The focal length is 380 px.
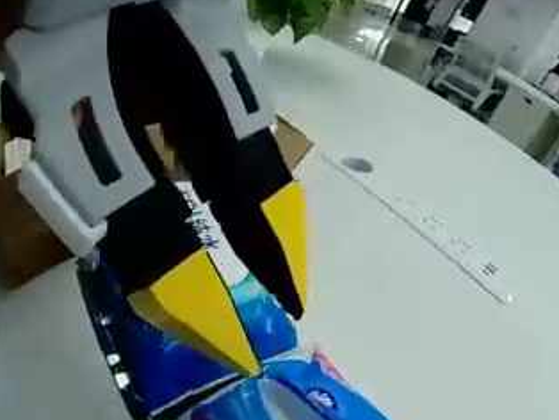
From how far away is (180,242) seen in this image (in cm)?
10.4

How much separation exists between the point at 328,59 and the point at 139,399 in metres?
0.972

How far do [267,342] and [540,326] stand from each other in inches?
11.15

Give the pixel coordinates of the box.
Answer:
(22, 232)

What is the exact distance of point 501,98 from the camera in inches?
107.22

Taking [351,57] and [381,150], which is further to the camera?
[351,57]

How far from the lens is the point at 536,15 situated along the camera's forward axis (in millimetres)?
3808

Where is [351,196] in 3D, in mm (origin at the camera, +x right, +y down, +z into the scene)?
(78, -15, 412)

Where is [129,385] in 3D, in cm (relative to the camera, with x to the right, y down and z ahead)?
(-10.0, 9.5, 20.3)

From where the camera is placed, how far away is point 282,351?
0.681 ft

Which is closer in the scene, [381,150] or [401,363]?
[401,363]

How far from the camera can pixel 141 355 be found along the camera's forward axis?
0.179 m

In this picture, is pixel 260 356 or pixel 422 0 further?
pixel 422 0

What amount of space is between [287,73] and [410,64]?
453.7 centimetres

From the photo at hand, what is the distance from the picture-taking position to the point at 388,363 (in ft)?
0.786

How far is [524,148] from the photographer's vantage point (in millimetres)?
2566

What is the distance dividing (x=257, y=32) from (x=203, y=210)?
607 mm

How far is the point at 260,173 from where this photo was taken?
0.126 m
